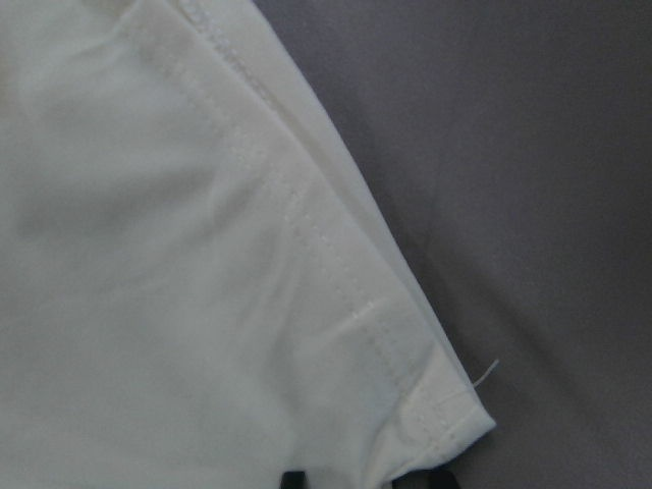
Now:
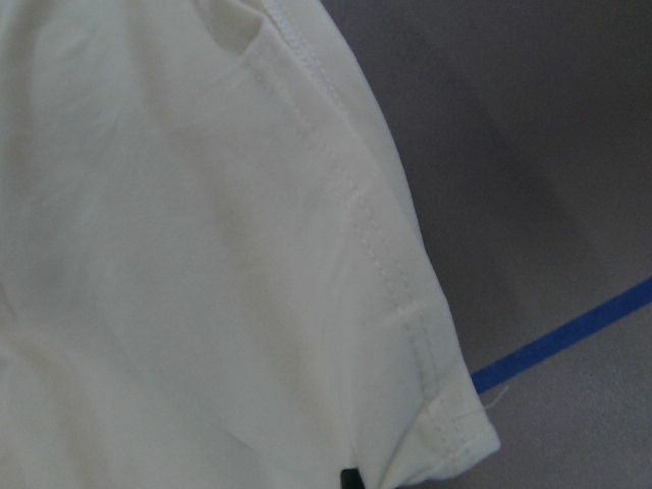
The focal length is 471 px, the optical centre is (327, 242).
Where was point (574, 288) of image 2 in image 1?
out of view
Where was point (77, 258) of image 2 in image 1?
out of view
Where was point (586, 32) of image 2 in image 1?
out of view
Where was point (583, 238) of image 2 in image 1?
out of view
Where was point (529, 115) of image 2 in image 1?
out of view
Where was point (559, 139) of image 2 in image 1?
out of view
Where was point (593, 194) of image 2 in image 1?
out of view
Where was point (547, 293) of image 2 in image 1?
out of view
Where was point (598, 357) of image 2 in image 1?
out of view
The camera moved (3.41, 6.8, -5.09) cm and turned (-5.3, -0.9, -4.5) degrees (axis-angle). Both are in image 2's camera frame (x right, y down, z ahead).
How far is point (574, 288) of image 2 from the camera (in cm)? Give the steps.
In image 1: out of view, so can't triangulate
Depth by eye ≈ 20.8 cm
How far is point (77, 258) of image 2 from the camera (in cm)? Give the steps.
In image 1: out of view, so can't triangulate
Depth by eye ≈ 21.9 cm
